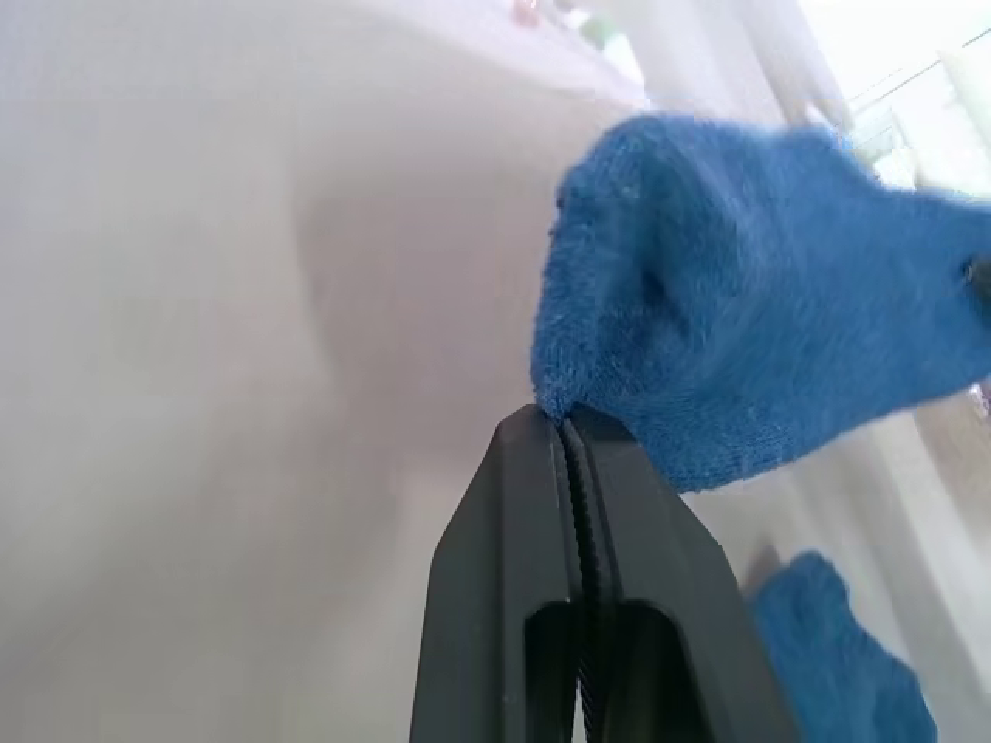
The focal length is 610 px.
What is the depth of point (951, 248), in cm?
16.4
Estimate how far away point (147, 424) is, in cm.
9.8
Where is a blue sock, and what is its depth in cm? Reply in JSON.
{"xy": [748, 301], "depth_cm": 10.4}
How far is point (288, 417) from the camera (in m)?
0.11
